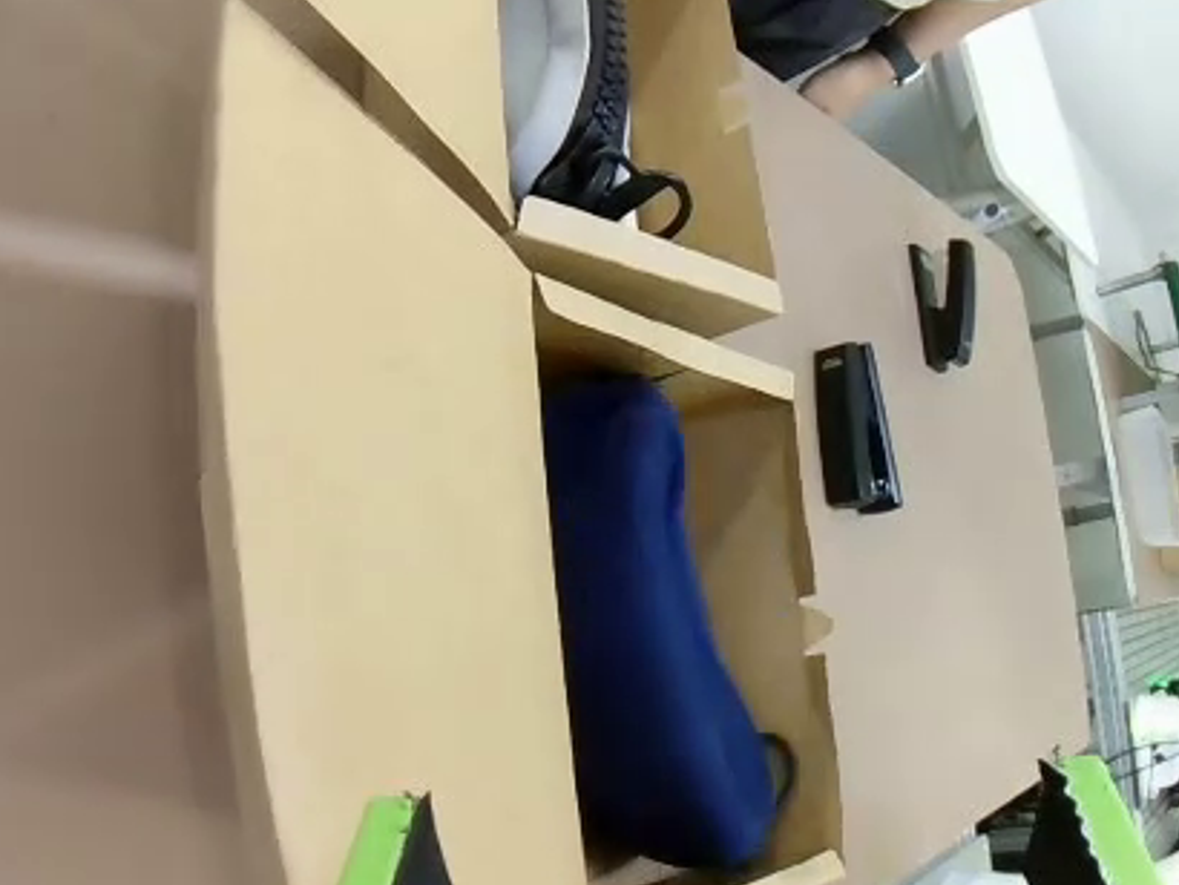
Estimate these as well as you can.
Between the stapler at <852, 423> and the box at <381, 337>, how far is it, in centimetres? 50.7 centimetres
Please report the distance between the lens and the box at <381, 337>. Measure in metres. 0.240 metres
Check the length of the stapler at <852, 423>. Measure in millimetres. 120 millimetres
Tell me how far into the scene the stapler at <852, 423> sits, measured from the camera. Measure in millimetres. 709 millimetres
